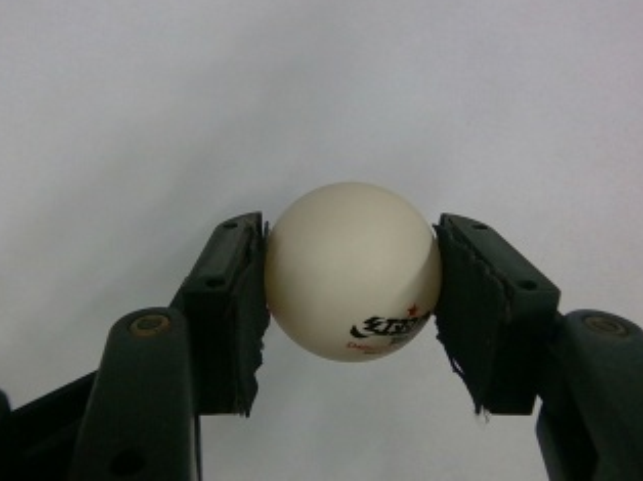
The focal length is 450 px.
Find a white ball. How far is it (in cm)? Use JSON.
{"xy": [351, 269], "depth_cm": 7.7}
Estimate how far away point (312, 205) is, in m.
0.085
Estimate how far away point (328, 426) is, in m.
0.170
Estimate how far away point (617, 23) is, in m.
0.189
